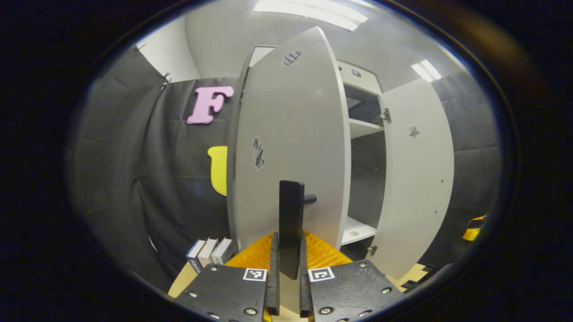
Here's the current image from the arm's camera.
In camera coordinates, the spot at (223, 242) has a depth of 14.6 cm.
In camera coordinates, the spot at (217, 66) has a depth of 52.2 cm.
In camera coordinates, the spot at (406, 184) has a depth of 10.6 cm.
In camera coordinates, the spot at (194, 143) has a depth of 22.5 cm.
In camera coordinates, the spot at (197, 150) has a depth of 22.6 cm.
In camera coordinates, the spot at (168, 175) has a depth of 20.2 cm.
